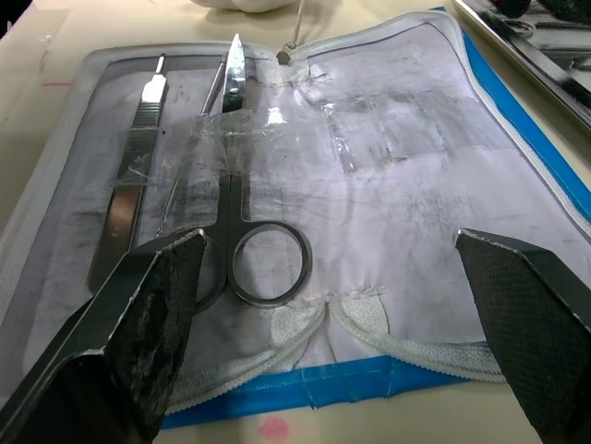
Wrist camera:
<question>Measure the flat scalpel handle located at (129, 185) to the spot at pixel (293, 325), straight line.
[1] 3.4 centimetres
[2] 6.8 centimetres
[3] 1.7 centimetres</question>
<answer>2</answer>
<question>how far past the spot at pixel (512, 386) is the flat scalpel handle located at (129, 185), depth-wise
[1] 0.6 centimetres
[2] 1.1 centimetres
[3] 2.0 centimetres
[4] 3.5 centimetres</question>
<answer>4</answer>
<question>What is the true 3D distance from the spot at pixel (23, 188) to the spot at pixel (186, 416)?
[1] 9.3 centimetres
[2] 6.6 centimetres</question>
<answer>1</answer>
